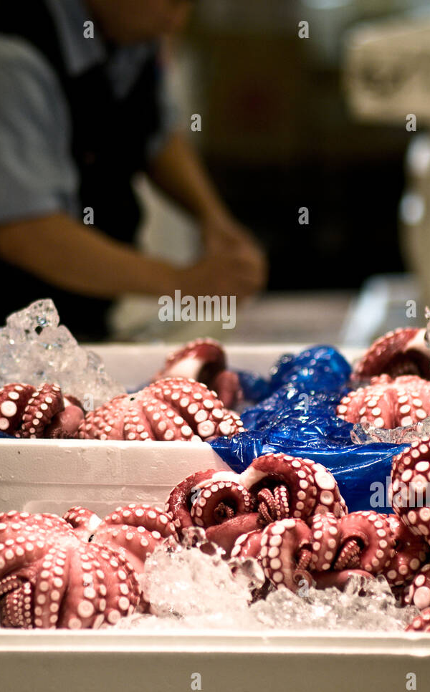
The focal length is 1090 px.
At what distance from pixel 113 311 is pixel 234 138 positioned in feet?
8.43

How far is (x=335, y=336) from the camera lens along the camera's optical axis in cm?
388

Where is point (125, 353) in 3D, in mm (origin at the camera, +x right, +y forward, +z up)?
(-124, 1512, -10)

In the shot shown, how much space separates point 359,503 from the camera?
1092 millimetres

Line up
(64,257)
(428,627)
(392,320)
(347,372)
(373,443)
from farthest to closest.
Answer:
(392,320) > (64,257) > (347,372) > (373,443) > (428,627)

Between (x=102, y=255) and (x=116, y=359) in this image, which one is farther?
(x=102, y=255)

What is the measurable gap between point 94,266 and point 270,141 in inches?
125

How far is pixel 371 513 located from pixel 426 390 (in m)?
0.26

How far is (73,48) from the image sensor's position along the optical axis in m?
2.10

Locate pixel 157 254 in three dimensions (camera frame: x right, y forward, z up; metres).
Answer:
(-0.21, 4.02, 0.34)

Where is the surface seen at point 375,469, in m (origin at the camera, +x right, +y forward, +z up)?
(0.16, 1.08, -0.12)

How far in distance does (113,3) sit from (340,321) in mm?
2447

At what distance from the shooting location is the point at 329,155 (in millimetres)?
5175

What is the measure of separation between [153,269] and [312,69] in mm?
3097

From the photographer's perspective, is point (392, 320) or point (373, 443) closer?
point (373, 443)

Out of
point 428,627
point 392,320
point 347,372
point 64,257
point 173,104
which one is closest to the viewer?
point 428,627

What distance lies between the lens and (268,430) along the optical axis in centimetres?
119

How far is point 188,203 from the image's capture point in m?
2.56

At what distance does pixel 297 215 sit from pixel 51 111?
324cm

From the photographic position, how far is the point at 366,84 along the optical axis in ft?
10.6

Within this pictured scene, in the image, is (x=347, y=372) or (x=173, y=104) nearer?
(x=347, y=372)

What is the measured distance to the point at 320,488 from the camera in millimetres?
1011

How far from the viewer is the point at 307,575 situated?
960mm
